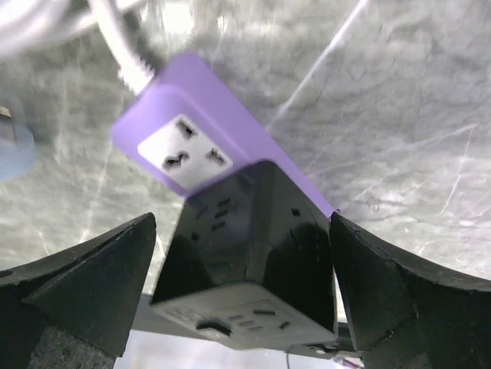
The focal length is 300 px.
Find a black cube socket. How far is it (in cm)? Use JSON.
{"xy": [246, 280], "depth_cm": 9.9}
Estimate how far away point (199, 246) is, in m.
0.12
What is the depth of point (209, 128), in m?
0.13
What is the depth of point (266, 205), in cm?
12.0
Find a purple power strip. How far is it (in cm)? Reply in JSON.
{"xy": [186, 90], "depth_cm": 11.9}
